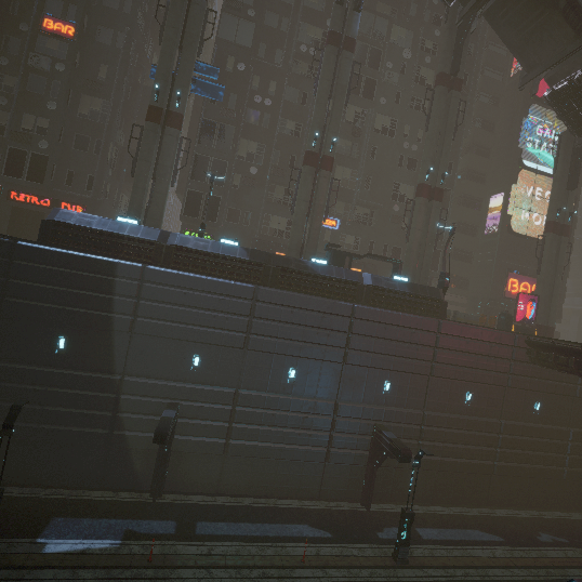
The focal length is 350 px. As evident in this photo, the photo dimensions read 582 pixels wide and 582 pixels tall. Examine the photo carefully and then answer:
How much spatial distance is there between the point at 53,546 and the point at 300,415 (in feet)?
39.5

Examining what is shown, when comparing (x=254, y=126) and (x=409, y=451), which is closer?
(x=409, y=451)

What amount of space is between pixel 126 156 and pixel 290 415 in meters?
26.7

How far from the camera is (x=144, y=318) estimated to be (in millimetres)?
19046

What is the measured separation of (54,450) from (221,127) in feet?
81.7

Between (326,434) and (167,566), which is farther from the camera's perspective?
(326,434)

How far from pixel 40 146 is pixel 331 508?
1261 inches

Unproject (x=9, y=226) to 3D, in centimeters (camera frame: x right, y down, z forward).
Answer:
(-2159, -498, 2794)

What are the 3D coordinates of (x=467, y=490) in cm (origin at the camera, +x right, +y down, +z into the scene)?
(1193, 1340, 2276)

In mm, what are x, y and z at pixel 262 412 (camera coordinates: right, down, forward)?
(-1574, 6954, 20033)

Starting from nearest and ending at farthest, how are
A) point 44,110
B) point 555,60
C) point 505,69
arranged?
point 555,60 → point 44,110 → point 505,69

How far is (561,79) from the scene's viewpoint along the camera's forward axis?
1003 inches

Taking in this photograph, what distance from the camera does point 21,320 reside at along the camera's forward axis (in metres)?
18.1

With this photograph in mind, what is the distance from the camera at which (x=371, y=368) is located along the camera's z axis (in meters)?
21.4

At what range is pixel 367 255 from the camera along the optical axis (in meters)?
25.1

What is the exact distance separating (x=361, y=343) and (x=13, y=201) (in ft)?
93.1

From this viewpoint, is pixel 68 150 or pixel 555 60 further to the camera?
pixel 68 150

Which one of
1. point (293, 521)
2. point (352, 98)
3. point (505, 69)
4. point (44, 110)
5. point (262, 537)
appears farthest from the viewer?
point (505, 69)

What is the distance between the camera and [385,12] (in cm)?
3428

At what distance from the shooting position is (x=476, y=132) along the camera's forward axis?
37.0m

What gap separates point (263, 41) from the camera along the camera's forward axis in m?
30.7

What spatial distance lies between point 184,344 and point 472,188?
34.4 m

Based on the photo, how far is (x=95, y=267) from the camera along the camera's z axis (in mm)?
18405
